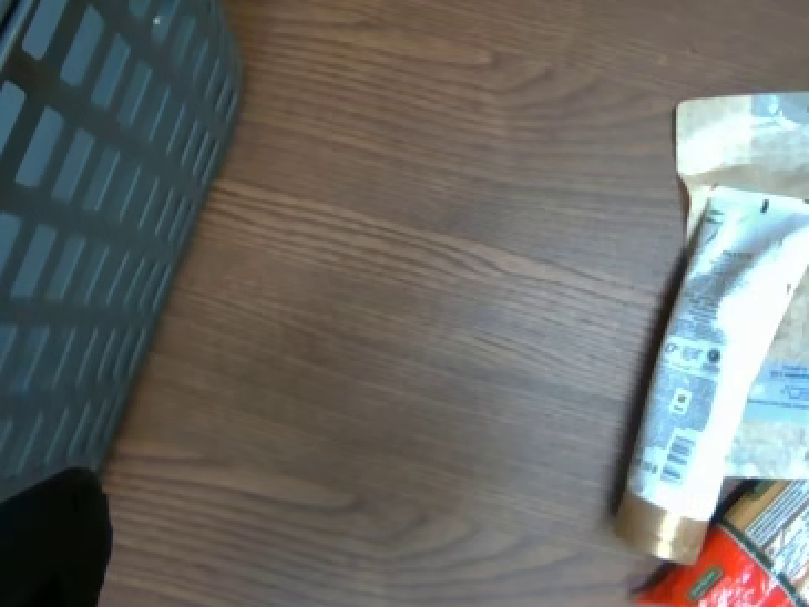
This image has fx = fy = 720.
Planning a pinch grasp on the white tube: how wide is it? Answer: 5.0 cm.
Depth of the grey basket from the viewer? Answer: 18.5 cm.
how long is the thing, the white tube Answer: 21.2 cm.
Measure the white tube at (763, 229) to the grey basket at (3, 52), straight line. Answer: 36.5 cm.
